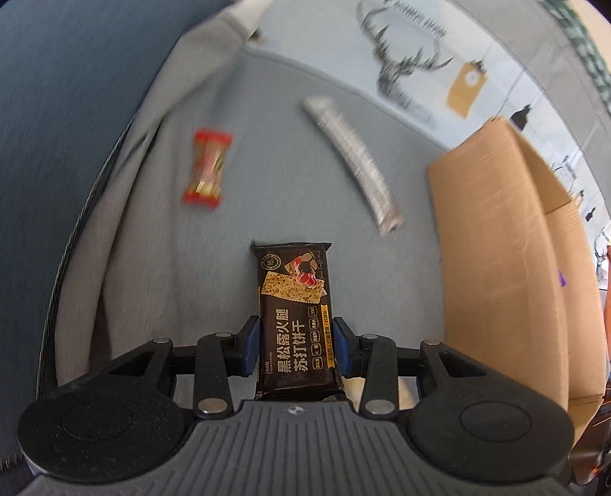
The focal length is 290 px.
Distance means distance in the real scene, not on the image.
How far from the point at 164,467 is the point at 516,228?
27.7 centimetres

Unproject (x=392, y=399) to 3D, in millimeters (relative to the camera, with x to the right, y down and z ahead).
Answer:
(24, 36, 62)

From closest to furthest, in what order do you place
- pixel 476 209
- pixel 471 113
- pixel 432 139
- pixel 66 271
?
pixel 66 271
pixel 476 209
pixel 432 139
pixel 471 113

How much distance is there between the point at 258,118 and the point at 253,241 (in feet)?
0.429

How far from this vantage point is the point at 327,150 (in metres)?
0.269

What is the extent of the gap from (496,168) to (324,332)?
242mm

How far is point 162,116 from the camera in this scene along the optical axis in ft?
0.578

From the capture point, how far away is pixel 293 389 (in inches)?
5.08

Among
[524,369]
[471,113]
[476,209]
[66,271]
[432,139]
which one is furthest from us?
[471,113]

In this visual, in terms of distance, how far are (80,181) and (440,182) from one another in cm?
34.9

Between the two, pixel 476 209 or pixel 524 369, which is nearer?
pixel 524 369

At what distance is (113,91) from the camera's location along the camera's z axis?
0.114m

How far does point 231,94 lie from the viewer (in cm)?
25.0

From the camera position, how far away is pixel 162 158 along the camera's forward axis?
17.9 centimetres

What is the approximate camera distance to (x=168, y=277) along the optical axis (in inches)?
5.98

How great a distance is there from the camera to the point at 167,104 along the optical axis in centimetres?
17.3

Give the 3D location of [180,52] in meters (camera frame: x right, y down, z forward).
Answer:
(-0.092, -0.158, 0.165)

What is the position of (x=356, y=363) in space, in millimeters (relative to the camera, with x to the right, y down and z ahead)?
(21, 40, 98)

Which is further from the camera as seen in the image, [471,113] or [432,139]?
[471,113]

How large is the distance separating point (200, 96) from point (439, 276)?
0.307 meters

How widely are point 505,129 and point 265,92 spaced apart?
0.851 ft

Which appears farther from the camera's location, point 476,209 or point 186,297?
point 476,209

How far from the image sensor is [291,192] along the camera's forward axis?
0.769 ft
